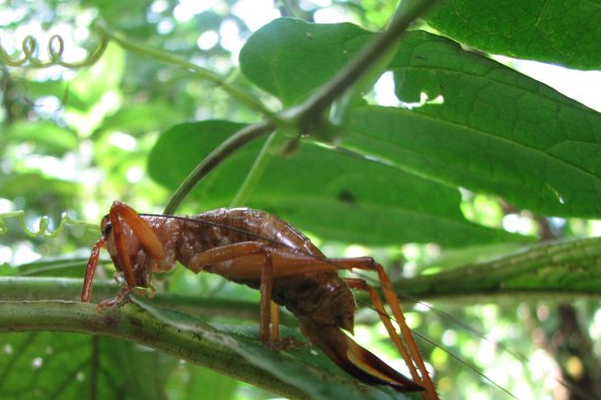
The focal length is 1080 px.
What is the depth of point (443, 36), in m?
0.142
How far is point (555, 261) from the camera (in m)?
0.167
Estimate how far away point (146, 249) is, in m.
0.165
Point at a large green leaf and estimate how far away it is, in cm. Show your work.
Location: (321, 191)
Edge pixels: (152, 153), (510, 236)
Apparent size = √((510 - 152)² + (236 - 153)²) = 367 px
Real size ≈ 6.5 cm
Depth = focal length · real size / apparent size = 1080 · 6.5 / 367 = 19.1 cm
